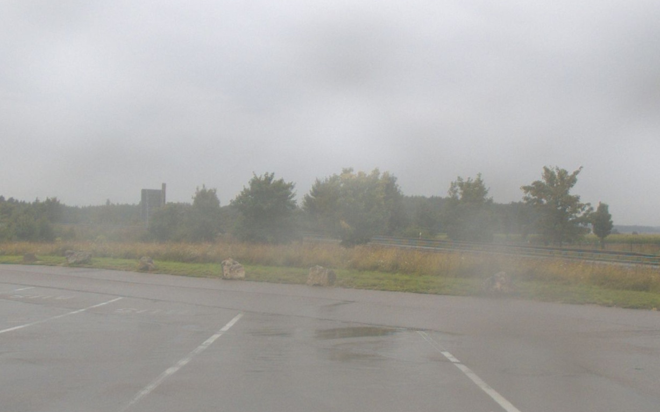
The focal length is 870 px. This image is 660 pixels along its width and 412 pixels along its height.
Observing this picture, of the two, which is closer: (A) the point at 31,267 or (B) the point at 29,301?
(B) the point at 29,301

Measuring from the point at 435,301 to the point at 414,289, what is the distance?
3209mm

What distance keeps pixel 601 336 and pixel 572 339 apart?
66 centimetres

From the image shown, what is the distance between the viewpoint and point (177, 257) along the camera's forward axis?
37.4 meters

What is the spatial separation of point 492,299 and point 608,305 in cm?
297

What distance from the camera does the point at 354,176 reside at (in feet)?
211

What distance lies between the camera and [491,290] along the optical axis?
75.5 feet

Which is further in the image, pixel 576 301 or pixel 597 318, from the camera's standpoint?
pixel 576 301

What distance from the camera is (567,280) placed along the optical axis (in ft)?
79.9

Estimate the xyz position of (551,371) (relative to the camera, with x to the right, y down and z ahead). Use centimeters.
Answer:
(269, 193, 1063)

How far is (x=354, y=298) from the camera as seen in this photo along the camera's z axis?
2235cm

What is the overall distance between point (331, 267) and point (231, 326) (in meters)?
14.7

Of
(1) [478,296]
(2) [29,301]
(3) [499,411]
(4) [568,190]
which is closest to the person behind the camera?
(3) [499,411]

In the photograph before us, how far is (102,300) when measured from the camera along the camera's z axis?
22063mm

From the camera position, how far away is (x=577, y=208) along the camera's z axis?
2922 inches

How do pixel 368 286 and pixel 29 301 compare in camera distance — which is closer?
pixel 29 301

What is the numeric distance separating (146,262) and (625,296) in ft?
63.7

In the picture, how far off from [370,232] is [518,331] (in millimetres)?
46788

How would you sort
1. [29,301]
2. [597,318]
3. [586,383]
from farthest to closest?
[29,301], [597,318], [586,383]

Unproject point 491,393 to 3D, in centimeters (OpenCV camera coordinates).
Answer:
(166, 184, 894)

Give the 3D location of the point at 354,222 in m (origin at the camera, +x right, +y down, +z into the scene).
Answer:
(1.77, 1.15, 63.83)

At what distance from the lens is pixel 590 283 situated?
23794mm

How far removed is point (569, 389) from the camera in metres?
9.32
